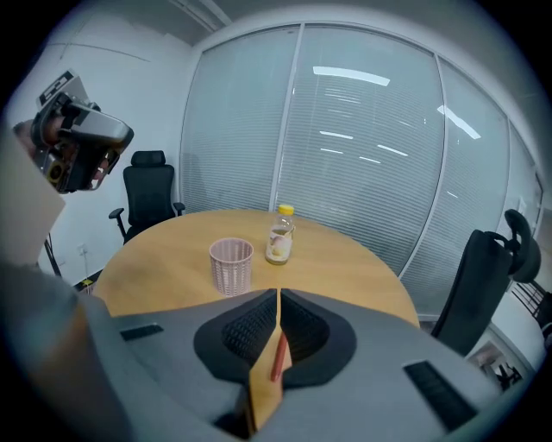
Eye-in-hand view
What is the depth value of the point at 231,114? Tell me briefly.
The camera sees the point at 231,114 at a depth of 86.8 cm.
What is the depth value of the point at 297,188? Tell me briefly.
The camera sees the point at 297,188 at a depth of 87.9 cm.
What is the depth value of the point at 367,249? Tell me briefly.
The camera sees the point at 367,249 at a depth of 54.7 cm.
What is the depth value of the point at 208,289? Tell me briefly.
The camera sees the point at 208,289 at a depth of 24.8 cm.
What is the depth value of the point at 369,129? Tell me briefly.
The camera sees the point at 369,129 at a depth of 60.8 cm.
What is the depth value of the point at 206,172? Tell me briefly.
The camera sees the point at 206,172 at a depth of 111.0 cm.
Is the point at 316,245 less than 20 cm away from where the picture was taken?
no
